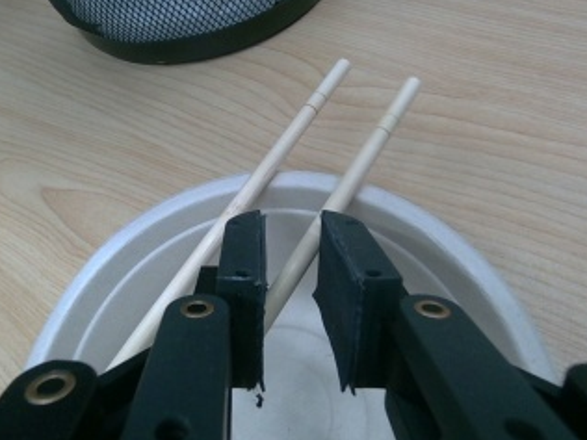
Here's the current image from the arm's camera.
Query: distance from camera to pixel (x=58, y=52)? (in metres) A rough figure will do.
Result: The camera is 0.25 m from pixel (x=58, y=52).
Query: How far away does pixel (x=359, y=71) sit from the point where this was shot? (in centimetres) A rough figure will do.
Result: Around 21 cm.
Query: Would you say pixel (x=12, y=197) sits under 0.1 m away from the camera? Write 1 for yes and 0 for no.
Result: 0
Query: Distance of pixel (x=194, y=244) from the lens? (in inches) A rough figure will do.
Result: It's about 5 in away.
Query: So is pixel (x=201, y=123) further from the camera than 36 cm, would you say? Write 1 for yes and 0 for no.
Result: 0
